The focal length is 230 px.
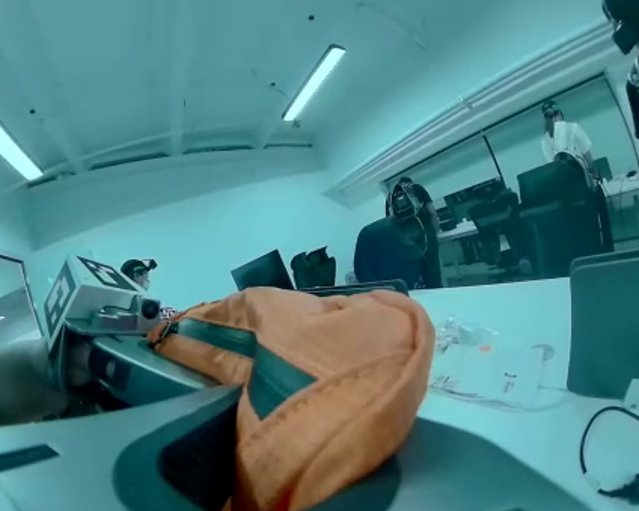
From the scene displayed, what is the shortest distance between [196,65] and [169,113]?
682mm

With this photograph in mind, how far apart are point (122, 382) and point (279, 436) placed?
0.111 meters

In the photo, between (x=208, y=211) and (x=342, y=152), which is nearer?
(x=208, y=211)

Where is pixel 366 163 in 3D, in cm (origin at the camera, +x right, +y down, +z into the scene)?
(71.8, -132.5, 328.4)

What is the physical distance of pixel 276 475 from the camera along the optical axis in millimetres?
60

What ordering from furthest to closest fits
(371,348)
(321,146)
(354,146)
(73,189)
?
(321,146) → (354,146) → (73,189) → (371,348)

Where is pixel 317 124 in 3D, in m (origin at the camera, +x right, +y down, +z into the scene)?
(0.040, -2.296, 3.781)

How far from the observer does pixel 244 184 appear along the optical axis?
10.753 feet

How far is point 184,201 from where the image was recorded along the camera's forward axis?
2749 millimetres

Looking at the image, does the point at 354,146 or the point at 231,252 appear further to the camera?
the point at 354,146

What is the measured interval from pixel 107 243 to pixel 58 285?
3130 mm

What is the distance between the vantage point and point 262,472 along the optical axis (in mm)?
62

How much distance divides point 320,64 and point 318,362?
2.694m

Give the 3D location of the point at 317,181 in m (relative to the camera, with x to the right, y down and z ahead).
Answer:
(-0.012, -1.299, 3.987)

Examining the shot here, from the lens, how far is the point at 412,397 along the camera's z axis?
2.97 inches

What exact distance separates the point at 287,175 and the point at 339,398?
154.67 inches

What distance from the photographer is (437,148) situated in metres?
3.035

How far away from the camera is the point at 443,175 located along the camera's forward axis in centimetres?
321.4

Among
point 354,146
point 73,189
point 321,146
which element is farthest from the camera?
point 321,146

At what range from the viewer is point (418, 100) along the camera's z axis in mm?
2684

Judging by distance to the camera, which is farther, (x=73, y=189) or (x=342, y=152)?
(x=342, y=152)

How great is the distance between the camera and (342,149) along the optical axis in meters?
3.789

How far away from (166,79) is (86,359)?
2.953m
